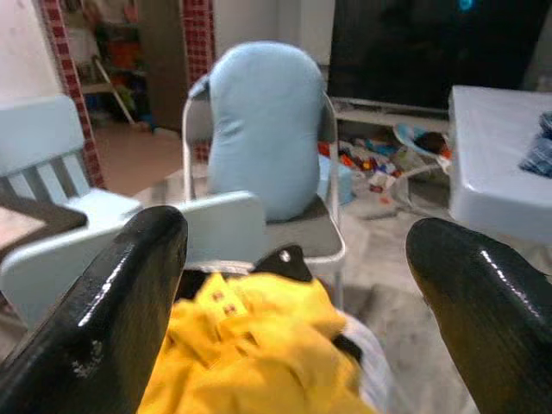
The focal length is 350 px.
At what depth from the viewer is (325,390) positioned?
0.885ft

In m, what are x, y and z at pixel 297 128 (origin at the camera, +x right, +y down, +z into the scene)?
(0.040, -0.200, 0.913)

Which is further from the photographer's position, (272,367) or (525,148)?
(525,148)

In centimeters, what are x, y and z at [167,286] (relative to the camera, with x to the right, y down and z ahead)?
(-2.8, 2.0, 8.6)

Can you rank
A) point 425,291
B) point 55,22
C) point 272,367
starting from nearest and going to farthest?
point 425,291 → point 272,367 → point 55,22

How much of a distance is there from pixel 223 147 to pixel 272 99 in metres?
0.175

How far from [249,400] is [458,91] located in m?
0.959

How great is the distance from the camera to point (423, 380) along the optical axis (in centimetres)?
99.4

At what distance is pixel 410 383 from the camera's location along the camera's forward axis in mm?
984

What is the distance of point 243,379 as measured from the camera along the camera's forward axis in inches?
9.94

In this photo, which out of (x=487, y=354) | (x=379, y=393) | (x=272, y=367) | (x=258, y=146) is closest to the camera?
(x=487, y=354)

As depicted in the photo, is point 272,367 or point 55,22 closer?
point 272,367

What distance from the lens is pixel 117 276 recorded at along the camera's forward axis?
0.064 metres

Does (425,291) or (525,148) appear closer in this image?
(425,291)

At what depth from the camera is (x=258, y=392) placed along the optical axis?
252mm

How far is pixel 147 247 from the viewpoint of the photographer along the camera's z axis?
75 millimetres

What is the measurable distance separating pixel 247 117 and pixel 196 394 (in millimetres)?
741

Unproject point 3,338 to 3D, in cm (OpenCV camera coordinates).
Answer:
(-86.9, 41.2, 109.1)

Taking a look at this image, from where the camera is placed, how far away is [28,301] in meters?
0.426

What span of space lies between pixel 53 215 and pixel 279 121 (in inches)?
23.62

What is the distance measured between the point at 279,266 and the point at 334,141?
624mm

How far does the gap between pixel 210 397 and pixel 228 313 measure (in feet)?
0.305

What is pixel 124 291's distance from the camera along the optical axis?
0.206 ft
